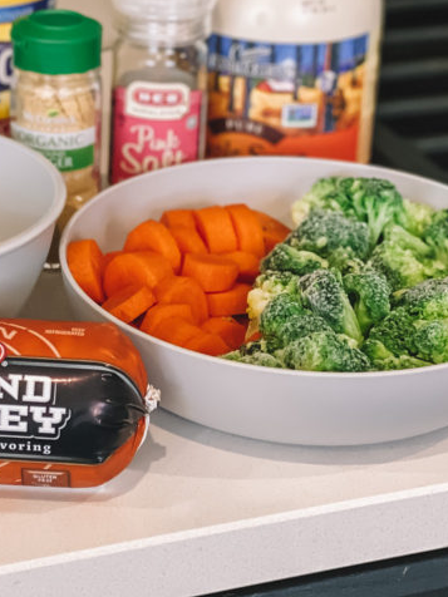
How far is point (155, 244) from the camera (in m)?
0.807
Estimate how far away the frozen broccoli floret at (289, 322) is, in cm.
72.1
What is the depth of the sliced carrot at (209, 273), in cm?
79.8
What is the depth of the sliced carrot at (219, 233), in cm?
82.6
